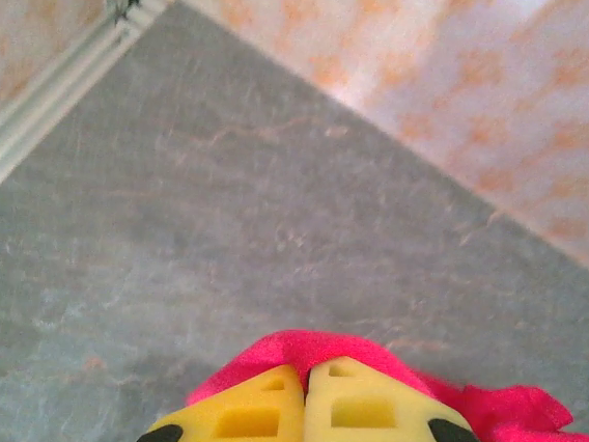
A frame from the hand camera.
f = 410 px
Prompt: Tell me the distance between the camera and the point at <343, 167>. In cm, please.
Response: 54.3 cm.

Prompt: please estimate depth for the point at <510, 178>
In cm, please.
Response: 56.7 cm.

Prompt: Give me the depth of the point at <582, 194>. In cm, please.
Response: 53.8 cm.

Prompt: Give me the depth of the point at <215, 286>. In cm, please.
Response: 43.9 cm.

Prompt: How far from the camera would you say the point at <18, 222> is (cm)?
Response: 39.7 cm.

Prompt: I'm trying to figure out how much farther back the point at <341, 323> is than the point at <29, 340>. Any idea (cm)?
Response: 10.4 cm.

